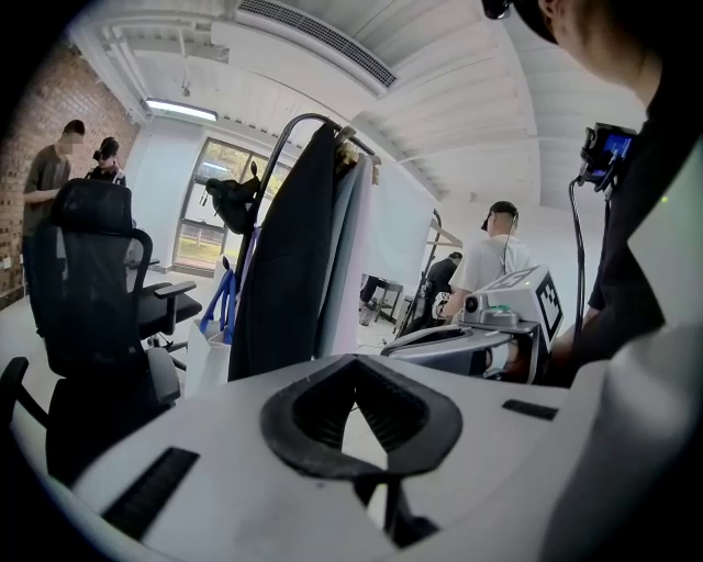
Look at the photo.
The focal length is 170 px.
For this image, is the spot at 317,195 less than 200 millimeters away from the camera? Answer yes or no.
Answer:
no
Which has the larger depth value, the spot at 481,357 or the spot at 431,179?
Answer:
spot at 431,179
How far back from the lens is the spot at 256,144, in millimeters? Just the number.
Answer:
2434
Quick check: how far is the spot at 256,144 from the spot at 250,280, in millimeters? Just the number.
Answer:
3745
how far between the spot at 216,324 and the spot at 481,357
Report lengths in millimeters. Just the number.
Answer:
654
Estimate, in the real 3D scene, the distance from the spot at 431,179 to the spot at 317,195. Report lengths in millimeters. Just the number.
Answer:
3486
